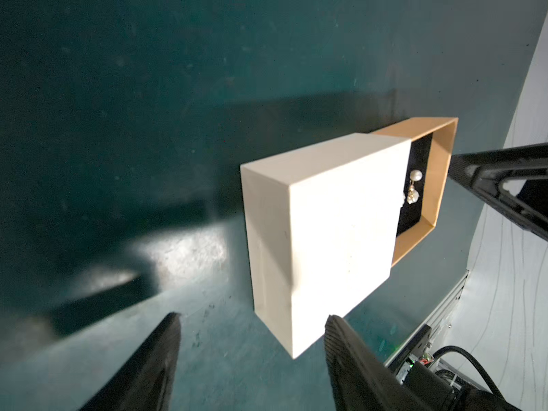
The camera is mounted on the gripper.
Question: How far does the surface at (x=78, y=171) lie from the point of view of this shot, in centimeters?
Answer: 7.0 centimeters.

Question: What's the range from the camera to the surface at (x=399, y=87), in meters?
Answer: 0.176 meters.

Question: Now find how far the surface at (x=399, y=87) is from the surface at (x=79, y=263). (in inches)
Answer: 8.4 inches.

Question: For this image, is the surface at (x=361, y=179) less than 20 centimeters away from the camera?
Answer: Yes.

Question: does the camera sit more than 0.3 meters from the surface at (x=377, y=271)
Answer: No.

